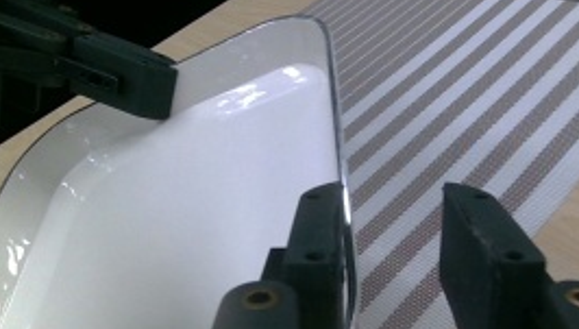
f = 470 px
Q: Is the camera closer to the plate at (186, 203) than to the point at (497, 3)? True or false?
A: true
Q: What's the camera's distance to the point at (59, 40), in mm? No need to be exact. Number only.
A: 196
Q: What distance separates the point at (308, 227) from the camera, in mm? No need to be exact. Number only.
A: 86
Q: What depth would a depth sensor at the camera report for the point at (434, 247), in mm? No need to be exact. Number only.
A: 220
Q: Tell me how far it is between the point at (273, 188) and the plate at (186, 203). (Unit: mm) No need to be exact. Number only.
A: 38
